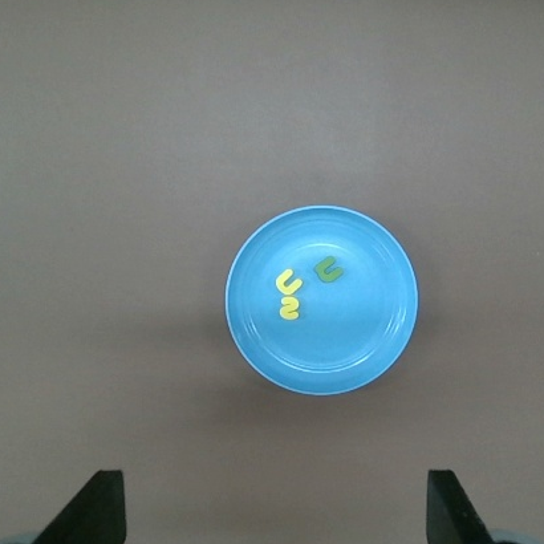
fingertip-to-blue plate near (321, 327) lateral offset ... 0.023 m to the right
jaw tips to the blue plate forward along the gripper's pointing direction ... 0.388 m
